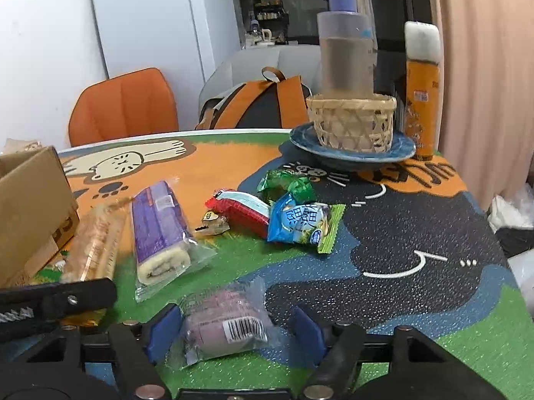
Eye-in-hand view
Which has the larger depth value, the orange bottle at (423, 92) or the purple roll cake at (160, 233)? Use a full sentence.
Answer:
Between the orange bottle at (423, 92) and the purple roll cake at (160, 233), the more distant from the lens is the orange bottle.
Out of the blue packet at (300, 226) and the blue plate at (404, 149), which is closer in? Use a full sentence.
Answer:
Comparing the blue packet at (300, 226) with the blue plate at (404, 149), the nearer to the camera is the blue packet.
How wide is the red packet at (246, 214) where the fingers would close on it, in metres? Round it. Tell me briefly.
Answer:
The red packet at (246, 214) is roughly 0.03 m across.
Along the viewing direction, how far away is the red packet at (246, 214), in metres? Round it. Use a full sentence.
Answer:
The distance from the camera to the red packet at (246, 214) is 0.23 m.
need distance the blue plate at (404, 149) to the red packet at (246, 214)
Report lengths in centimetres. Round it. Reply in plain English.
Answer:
Straight-line distance, the blue plate at (404, 149) to the red packet at (246, 214): 22 cm.
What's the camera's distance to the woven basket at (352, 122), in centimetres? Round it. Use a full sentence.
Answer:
Along the camera's viewing axis, the woven basket at (352, 122) is 27 cm out.
